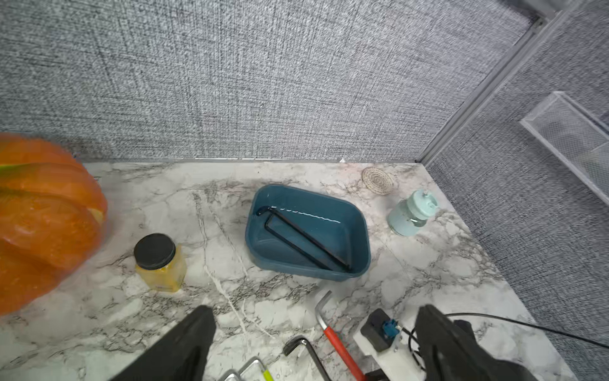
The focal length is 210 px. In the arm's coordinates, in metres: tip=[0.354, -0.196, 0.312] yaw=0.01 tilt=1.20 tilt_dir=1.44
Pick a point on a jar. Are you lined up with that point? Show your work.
Jar: at (159, 259)
Spot straight below the gripper: (244, 365)
Gap right in the picture ≈ -0.131 m
Gap up in the picture ≈ 0.090 m
Picture right, in the arm's axes = (cos(yaw), sin(yaw)) = (cos(0.01), sin(0.01)) = (1.000, 0.010)
Picture up, in the arm's axes = (-sin(yaw), cos(yaw)) = (-0.010, 1.000)
Move = gap right × picture right + gap up × picture up = -0.131 × (1.000, 0.010) + 0.090 × (-0.010, 1.000) = (-0.132, 0.089) m
Target = tip + move = (0.354, -0.196) + (-0.132, 0.089) = (0.222, -0.107) m
Distance to move = √((-0.132)² + 0.089²) = 0.159 m
Lined up (within 0.02 m)? 0.159 ≥ 0.02, so no
